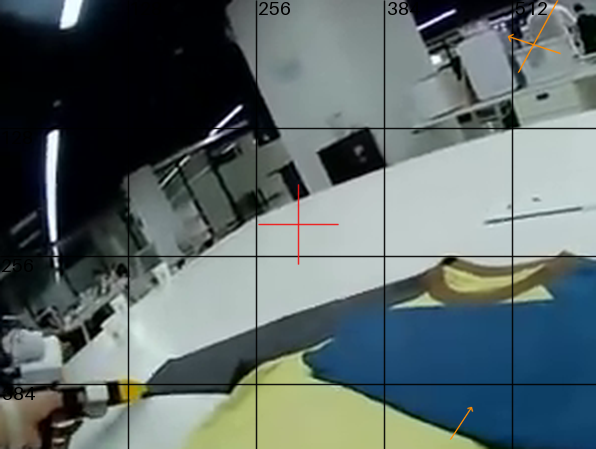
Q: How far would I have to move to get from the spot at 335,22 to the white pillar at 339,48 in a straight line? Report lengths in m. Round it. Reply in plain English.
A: The distance from the spot at 335,22 to the white pillar at 339,48 is 0.2 metres.
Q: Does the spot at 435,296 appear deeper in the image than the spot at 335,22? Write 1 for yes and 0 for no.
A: 0
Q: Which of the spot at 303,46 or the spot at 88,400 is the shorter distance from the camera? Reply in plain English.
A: Weighing the spot at 303,46 against the spot at 88,400 for camera distance, the nearer is the spot at 88,400.
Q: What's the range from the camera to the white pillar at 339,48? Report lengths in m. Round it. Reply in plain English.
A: Relative to the camera, the white pillar at 339,48 sits at a depth of 2.8 metres.
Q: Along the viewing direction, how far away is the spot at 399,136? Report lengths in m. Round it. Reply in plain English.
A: Looking through the camera, the spot at 399,136 is about 2.9 metres away.
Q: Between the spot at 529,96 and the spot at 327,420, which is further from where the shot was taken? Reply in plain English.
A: Given the spot at 327,420 and the spot at 529,96, the farther one from the lens is the spot at 529,96.
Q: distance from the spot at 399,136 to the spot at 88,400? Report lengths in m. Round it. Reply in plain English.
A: The real-world distance between the spot at 399,136 and the spot at 88,400 is approximately 2.8 metres.
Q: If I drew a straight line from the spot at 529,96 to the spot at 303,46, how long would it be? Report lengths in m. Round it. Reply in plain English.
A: In the real scene, the spot at 529,96 and the spot at 303,46 are separated by 1.7 metres, point to point.
